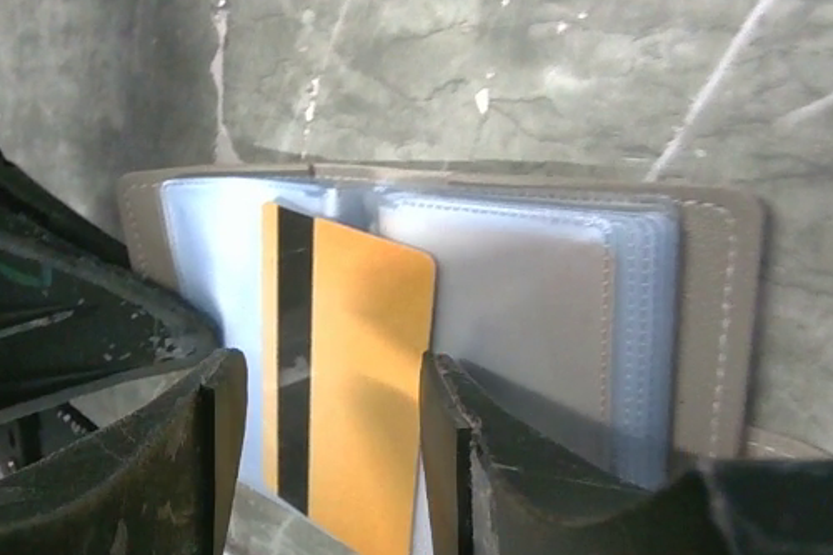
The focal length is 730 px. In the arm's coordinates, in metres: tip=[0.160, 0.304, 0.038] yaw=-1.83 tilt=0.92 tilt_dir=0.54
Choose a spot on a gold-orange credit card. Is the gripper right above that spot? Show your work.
Gold-orange credit card: at (349, 284)
Spot straight below the gripper: (398, 345)
Offset right in the image ≈ -0.014 m
Offset up in the image ≈ 0.012 m
Image right, in the arm's axes = (cos(yaw), sin(yaw)) = (cos(-1.83), sin(-1.83)) = (-0.256, -0.967)
Image up, in the arm's axes = (-sin(yaw), cos(yaw)) = (0.967, -0.256)
Move = offset right × image right + offset up × image up = -0.014 × (-0.256, -0.967) + 0.012 × (0.967, -0.256) = (0.015, 0.010) m
New position = tip + move = (0.160, 0.304) + (0.015, 0.010) = (0.175, 0.314) m
Distance to move = √(0.015² + 0.010²) = 0.018 m
Lined up (within 0.02 m)? 0.018 < 0.02, so yes
